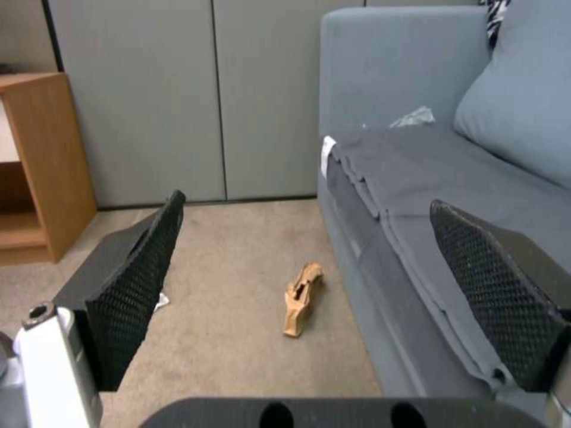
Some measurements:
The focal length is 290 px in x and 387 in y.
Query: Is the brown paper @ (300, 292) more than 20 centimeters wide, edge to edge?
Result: no
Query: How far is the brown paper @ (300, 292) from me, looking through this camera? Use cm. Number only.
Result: 73.1
